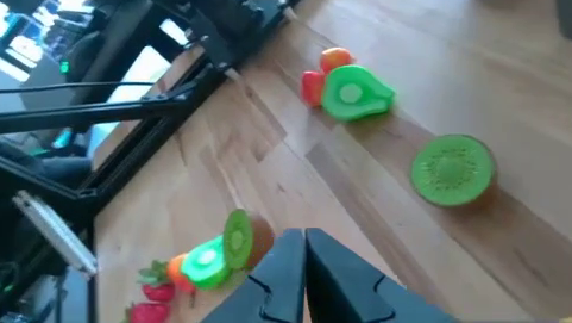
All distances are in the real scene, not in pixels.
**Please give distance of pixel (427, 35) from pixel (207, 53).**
Around 28.9 cm

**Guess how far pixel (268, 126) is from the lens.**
Around 42.3 cm

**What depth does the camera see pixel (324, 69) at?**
Around 37.3 cm

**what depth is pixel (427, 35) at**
Around 35.0 cm

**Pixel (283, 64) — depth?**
Around 46.4 cm

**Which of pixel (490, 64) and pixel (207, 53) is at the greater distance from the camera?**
Pixel (207, 53)

